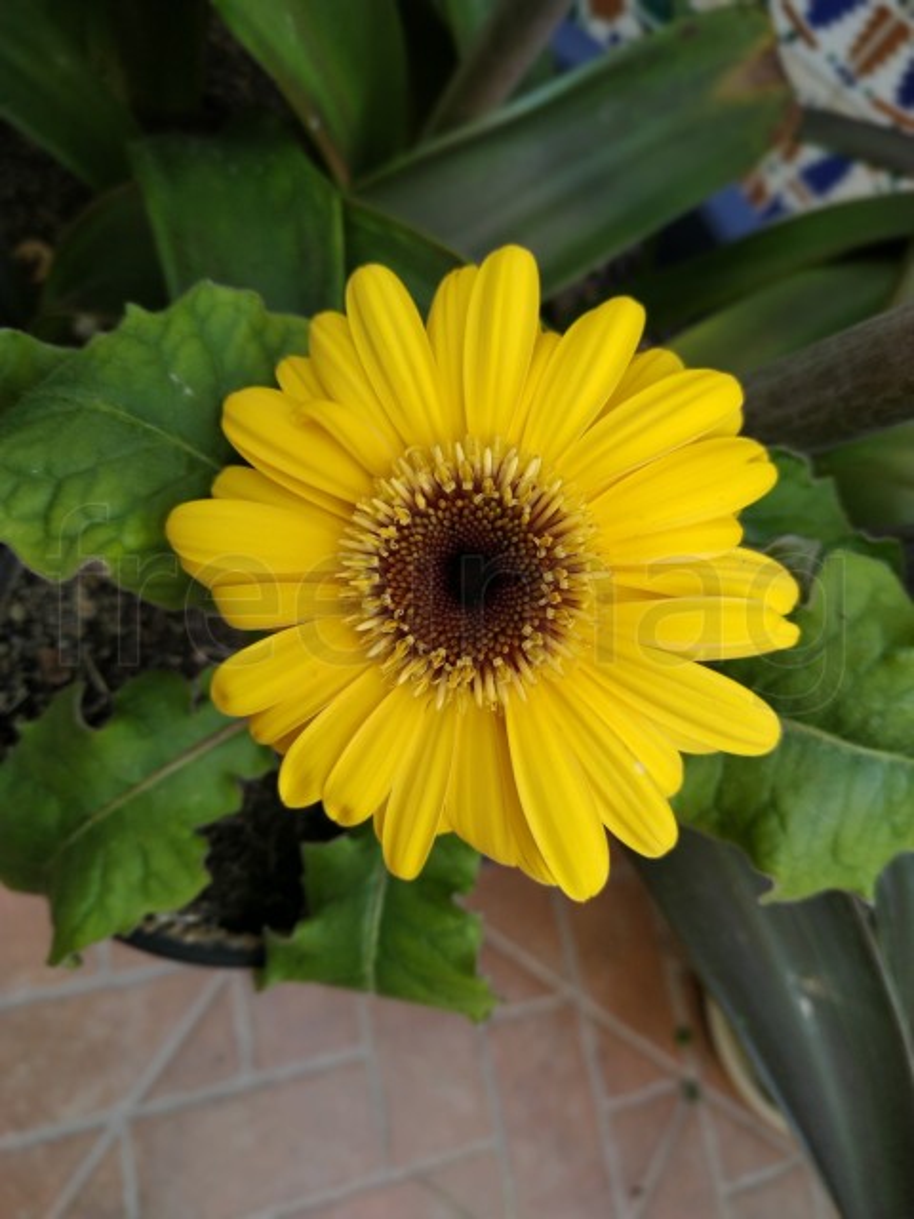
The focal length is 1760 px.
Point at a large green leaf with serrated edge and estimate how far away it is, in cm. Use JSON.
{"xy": [387, 926], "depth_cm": 33.5}
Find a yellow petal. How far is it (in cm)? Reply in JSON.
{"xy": [556, 797], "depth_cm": 26.5}
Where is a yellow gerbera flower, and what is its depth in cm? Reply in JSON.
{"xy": [488, 574], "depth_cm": 28.7}
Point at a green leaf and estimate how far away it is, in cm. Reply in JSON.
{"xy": [600, 149], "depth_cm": 35.6}
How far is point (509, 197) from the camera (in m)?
0.35
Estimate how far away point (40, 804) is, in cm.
31.6
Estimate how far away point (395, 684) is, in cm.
27.5
